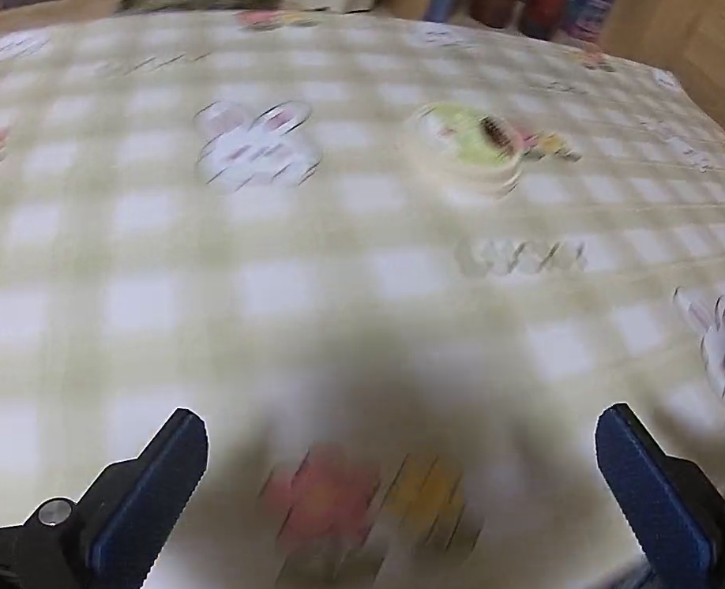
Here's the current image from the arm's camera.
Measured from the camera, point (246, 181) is 270 mm away.
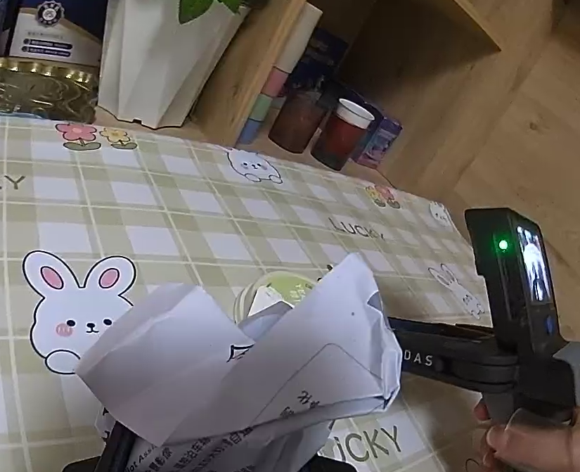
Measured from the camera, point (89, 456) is 159 mm away.
